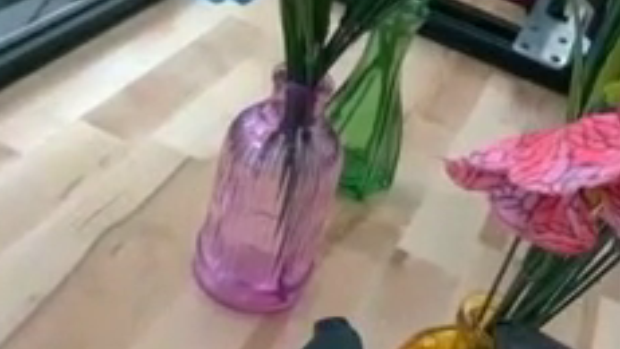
How much is the width of the purple vase, in meters? Roughly is fine. Number only.
0.06

What's the z-distance of the purple vase from the camera, in meters? Roughly is fine. Number only.
0.42

